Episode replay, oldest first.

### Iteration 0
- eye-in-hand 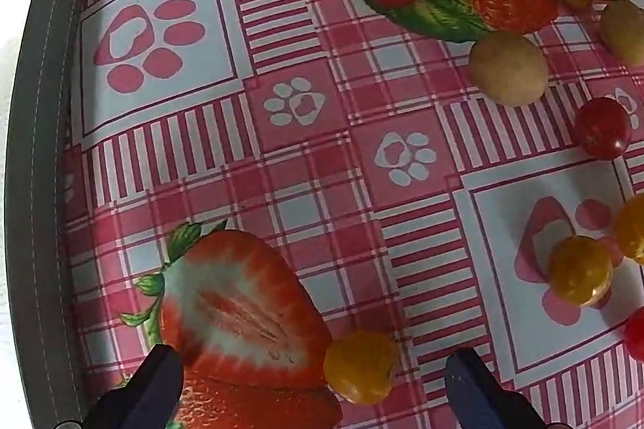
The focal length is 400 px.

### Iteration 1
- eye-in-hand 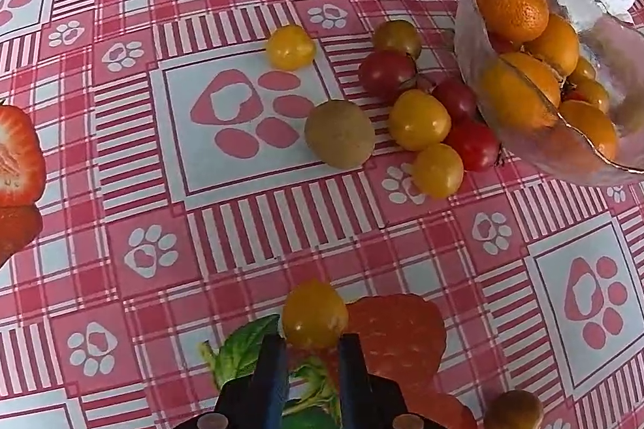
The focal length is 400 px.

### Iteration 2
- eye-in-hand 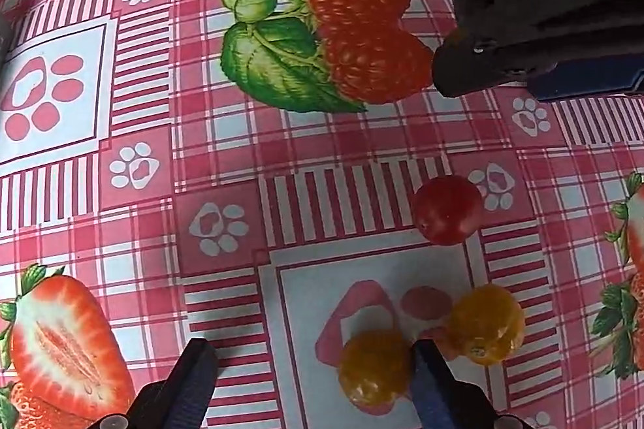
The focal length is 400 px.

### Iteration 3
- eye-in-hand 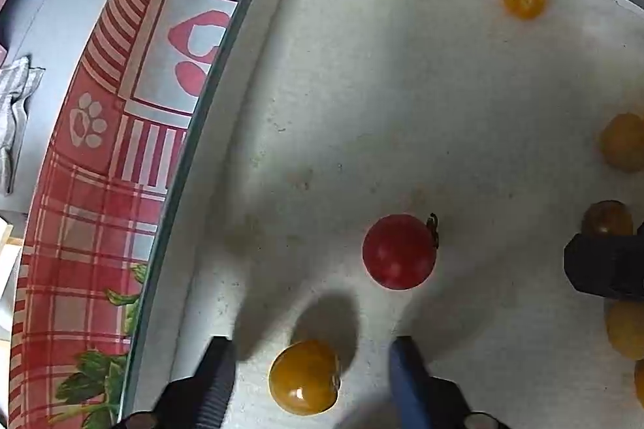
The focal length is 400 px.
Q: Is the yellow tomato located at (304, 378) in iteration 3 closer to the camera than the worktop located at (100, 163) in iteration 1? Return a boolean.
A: true
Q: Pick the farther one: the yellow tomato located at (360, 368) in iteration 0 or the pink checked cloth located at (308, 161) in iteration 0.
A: the pink checked cloth
